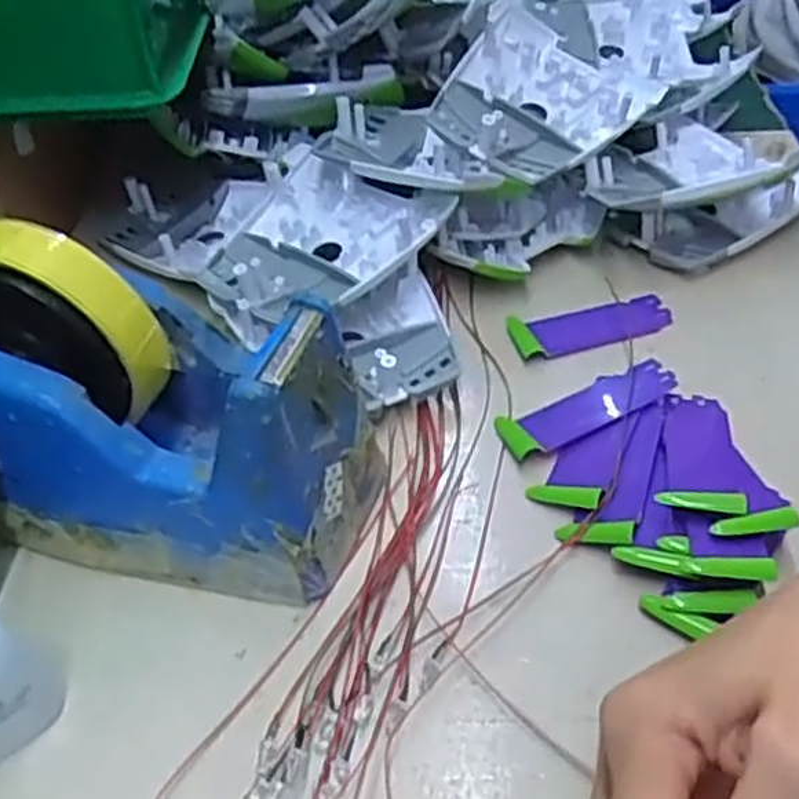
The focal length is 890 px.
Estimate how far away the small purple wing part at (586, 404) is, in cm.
38.0
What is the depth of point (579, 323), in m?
0.432
